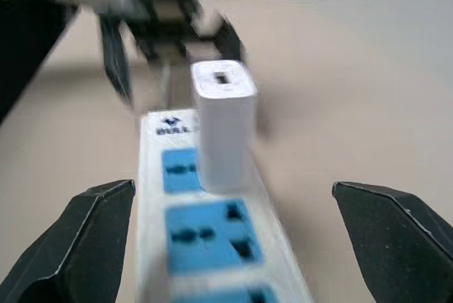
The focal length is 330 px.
Hey, how would you shift the power strip at pixel x=214, y=251 so it ends up where the white charger at pixel x=225, y=92 is? Use the camera's left/right, up/down and forward/back.
[A] right by 4 mm, down by 60 mm, forward by 12 mm [B] right by 4 mm, up by 60 mm, forward by 12 mm
-> [B]
Based on the image, is the white charger less than 9.4 mm across?
[A] Yes [B] No
-> [B]
